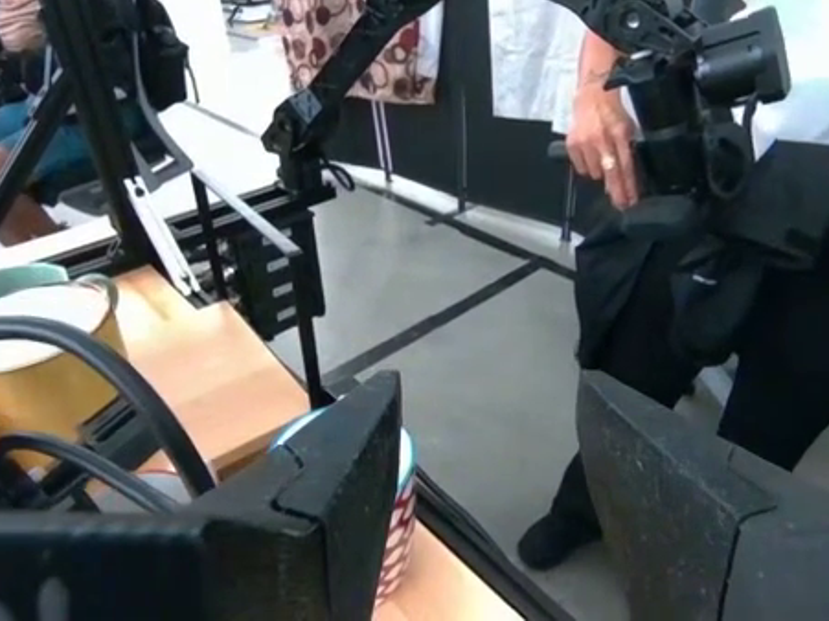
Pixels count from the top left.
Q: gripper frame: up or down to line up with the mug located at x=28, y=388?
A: down
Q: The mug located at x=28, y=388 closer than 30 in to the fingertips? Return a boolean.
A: true
